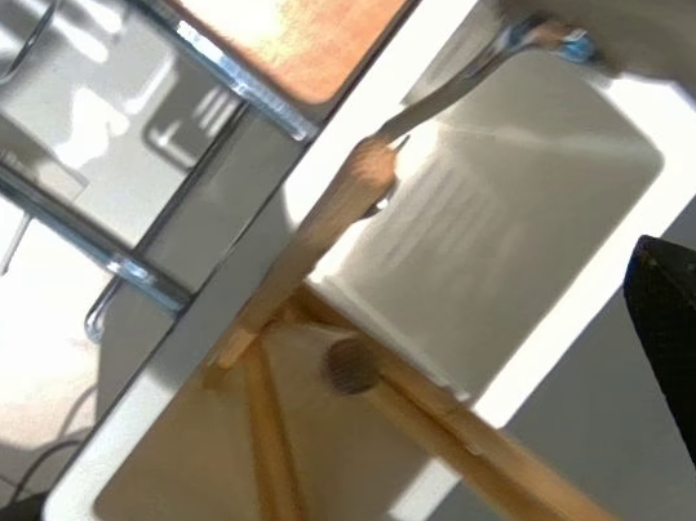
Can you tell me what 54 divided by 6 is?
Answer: Nine
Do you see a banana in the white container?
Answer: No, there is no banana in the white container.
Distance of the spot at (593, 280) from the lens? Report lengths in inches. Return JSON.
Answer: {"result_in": 8.2}
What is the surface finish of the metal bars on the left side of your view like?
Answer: Smooth and shiny
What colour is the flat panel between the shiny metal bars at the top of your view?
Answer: Orange-brown
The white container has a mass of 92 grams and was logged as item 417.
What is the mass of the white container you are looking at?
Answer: The white container has a mass of 92 grams.
